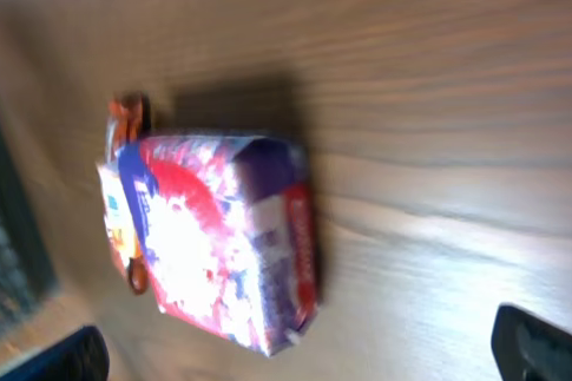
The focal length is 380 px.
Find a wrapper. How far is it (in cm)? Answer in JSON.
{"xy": [216, 191], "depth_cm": 19.2}
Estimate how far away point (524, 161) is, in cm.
15.3
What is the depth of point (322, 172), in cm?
21.7
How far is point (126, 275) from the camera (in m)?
0.34
